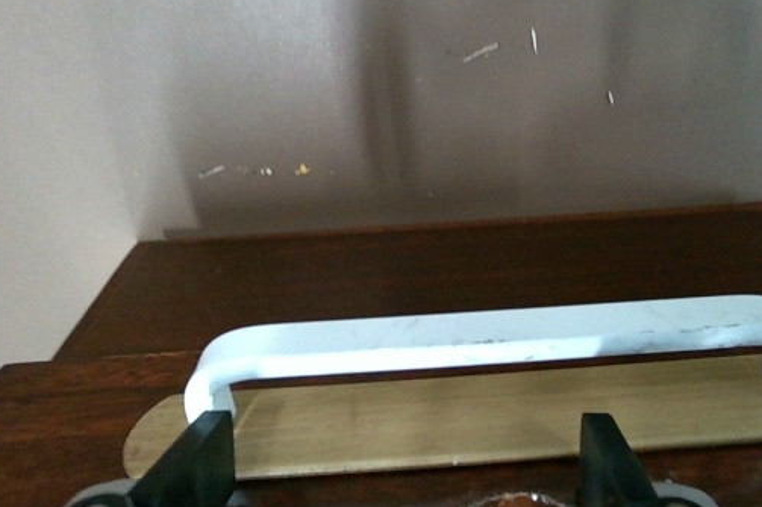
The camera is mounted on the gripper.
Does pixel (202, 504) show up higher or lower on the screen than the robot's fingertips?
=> lower
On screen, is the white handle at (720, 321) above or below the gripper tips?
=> above
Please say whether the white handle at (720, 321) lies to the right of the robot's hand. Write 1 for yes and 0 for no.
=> 1
